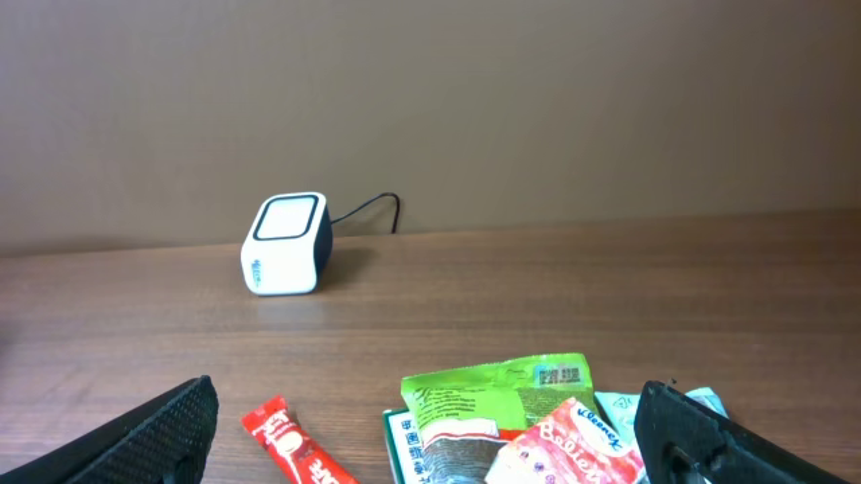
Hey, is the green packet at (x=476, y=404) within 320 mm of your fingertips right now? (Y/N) Y.
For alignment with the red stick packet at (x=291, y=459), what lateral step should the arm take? Approximately 91 mm left.
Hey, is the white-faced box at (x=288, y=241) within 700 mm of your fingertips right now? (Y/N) Y.
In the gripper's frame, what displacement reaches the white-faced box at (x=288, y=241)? It's 162 mm left, 139 mm down and 386 mm forward in the gripper's frame.
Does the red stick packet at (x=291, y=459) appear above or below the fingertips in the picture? The red stick packet at (x=291, y=459) appears below the fingertips in the picture.
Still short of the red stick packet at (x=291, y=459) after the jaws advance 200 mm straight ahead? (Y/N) N.
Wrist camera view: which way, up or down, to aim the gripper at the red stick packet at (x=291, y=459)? Down, toward the red stick packet at (x=291, y=459).
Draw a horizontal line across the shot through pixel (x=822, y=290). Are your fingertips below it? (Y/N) Y.
